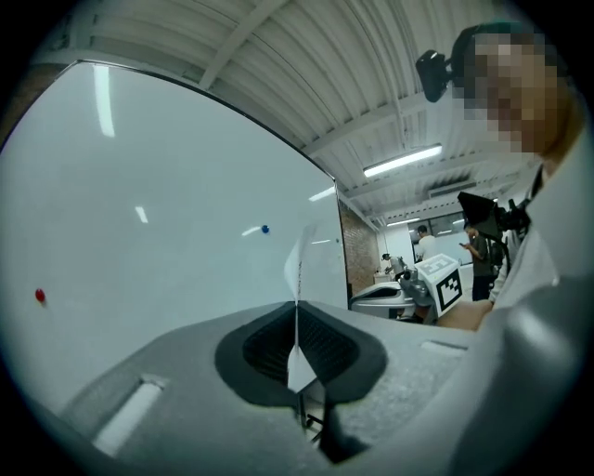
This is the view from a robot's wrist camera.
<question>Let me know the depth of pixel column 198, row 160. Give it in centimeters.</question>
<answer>23.8 centimeters</answer>
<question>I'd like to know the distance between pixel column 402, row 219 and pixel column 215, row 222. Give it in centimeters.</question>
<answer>520.0 centimeters</answer>
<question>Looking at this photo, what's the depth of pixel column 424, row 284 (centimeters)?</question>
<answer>18.1 centimeters</answer>
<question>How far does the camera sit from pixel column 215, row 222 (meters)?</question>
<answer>0.254 meters</answer>
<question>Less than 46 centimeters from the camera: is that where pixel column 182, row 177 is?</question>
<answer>yes</answer>
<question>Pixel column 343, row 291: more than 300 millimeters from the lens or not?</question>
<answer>yes</answer>
